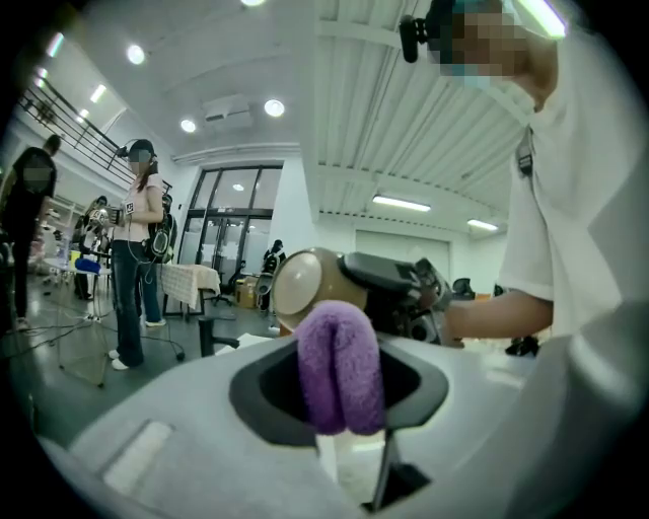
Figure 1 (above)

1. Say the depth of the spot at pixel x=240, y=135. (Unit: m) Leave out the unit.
3.95
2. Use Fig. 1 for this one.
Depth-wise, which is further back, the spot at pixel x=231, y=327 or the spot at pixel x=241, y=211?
spot at pixel x=241, y=211
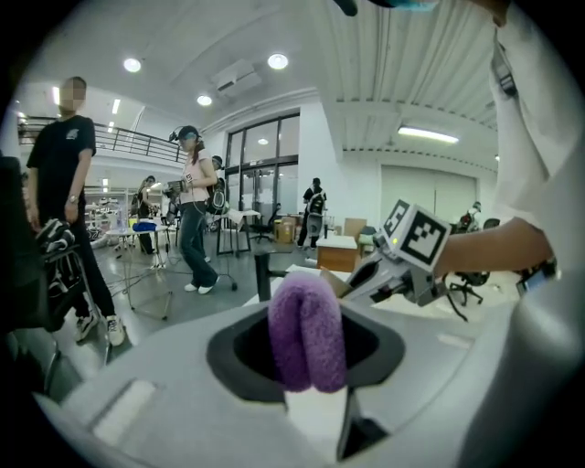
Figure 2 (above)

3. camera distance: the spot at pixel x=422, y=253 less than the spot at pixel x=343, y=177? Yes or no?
yes
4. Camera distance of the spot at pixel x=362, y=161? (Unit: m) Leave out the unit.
3.53
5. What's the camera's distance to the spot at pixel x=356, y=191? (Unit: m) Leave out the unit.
3.71
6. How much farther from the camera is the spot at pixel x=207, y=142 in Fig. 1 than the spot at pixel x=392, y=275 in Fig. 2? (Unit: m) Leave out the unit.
3.69
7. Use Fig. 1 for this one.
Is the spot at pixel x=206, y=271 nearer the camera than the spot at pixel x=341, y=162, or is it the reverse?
spot at pixel x=206, y=271
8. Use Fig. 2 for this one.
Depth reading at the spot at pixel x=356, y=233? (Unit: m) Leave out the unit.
3.80
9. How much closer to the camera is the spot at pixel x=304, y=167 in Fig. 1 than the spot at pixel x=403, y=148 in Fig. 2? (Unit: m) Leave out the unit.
0.76
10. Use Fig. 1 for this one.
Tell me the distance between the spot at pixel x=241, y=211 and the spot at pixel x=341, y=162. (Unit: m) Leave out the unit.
3.64
